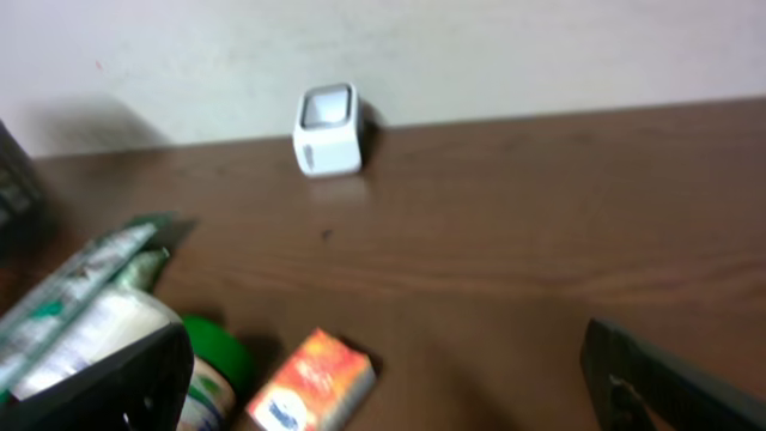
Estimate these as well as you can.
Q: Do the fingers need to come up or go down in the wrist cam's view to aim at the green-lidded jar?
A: down
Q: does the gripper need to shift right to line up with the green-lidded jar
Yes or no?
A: No
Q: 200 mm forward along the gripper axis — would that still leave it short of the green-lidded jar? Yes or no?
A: No
